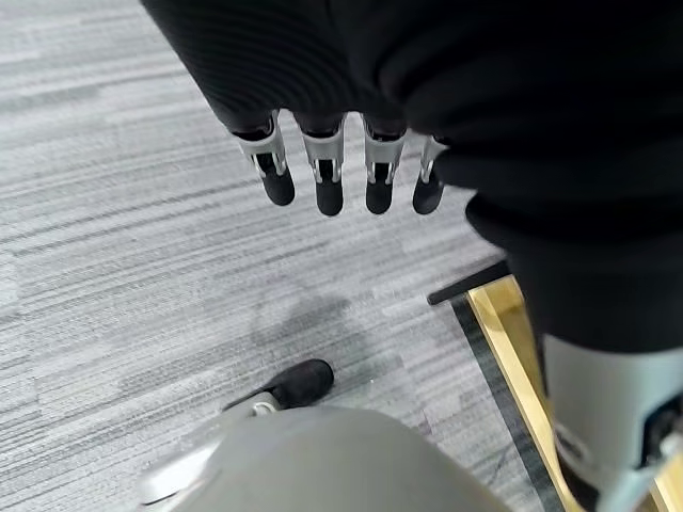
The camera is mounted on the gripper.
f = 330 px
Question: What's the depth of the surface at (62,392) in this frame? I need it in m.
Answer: 0.468 metres

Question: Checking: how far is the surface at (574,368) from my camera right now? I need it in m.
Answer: 0.068 metres

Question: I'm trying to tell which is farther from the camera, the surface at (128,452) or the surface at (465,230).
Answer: The surface at (465,230)

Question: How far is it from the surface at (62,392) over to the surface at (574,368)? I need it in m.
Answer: 0.616 metres

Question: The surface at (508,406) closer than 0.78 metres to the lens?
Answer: Yes

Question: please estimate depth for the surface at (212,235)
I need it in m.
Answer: 0.554 metres

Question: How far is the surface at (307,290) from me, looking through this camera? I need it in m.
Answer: 0.561 metres

